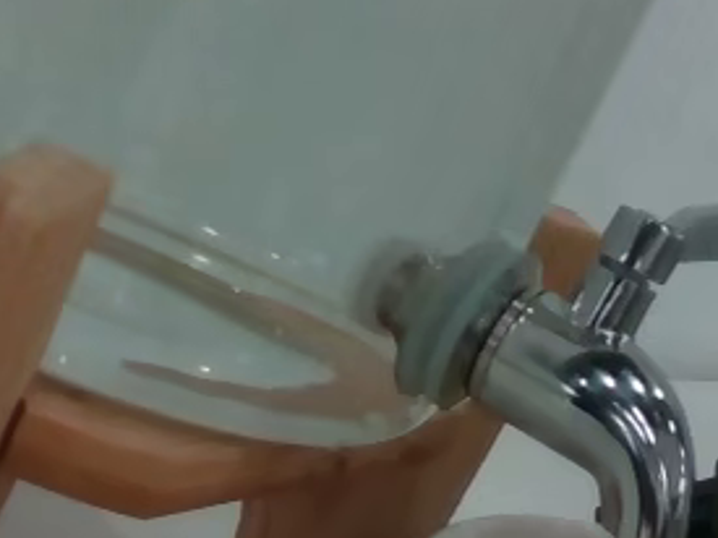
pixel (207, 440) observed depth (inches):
10.2
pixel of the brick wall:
not in the image
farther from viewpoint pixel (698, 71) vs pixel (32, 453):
pixel (698, 71)
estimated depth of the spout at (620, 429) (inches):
10.5
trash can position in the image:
trash can not found
